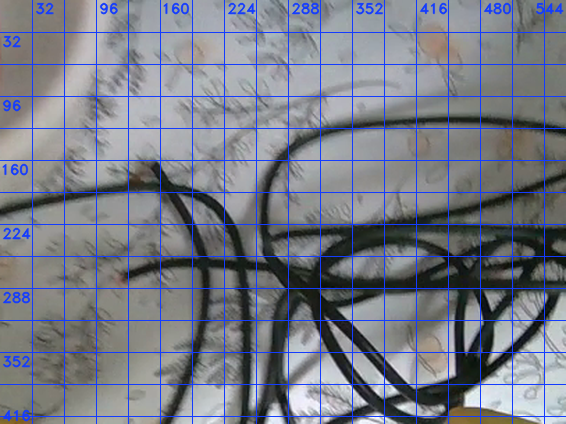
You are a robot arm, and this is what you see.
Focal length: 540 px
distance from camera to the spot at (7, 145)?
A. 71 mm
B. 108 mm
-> B
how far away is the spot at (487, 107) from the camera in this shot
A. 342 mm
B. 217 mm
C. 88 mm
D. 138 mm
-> B
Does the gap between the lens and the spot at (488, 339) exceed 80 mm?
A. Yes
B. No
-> A
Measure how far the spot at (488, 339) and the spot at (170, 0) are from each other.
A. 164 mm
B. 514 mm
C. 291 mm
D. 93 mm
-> A
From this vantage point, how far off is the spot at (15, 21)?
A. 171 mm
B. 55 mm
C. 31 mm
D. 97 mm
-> A
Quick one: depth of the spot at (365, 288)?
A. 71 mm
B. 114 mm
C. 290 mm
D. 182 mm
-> D
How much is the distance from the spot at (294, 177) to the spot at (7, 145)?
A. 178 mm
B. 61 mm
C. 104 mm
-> C
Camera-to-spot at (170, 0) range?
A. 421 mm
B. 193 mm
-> B
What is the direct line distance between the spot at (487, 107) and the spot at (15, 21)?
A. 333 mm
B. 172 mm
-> B
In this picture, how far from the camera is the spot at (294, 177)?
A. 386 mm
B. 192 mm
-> B
